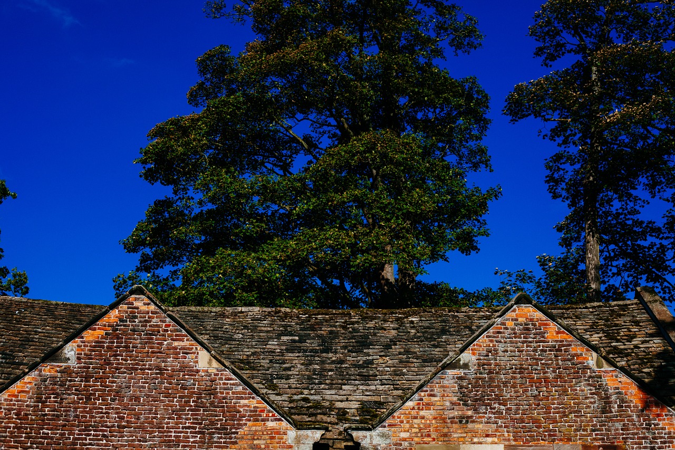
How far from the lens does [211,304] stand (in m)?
24.5

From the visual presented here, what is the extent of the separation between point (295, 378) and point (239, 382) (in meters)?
2.01

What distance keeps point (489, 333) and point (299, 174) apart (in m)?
16.0

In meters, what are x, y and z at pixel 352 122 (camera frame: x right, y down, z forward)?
(0.79, -5.39, 32.47)

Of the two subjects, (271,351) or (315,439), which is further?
(271,351)

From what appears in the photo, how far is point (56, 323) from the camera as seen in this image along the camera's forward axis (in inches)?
678

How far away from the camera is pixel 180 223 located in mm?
28812

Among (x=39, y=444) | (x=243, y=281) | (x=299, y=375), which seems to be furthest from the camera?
(x=243, y=281)

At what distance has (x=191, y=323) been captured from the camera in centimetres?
1648

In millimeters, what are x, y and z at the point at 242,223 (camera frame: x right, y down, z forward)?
(-4288, -72, 27906)

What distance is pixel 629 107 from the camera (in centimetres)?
2670

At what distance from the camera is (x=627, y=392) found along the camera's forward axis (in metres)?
12.6

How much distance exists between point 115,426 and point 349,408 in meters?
4.86

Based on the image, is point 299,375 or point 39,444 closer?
point 39,444

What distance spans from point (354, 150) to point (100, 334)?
643 inches

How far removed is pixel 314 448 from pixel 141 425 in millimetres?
3553

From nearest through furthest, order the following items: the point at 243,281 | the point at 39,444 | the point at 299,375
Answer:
the point at 39,444 → the point at 299,375 → the point at 243,281

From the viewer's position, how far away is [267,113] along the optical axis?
3031 cm

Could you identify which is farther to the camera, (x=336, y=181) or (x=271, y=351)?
(x=336, y=181)

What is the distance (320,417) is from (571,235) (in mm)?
22645

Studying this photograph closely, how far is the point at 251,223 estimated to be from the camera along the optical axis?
27297mm

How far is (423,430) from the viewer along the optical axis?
1254cm

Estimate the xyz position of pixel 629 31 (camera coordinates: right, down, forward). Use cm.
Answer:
(1433, -948, 3019)
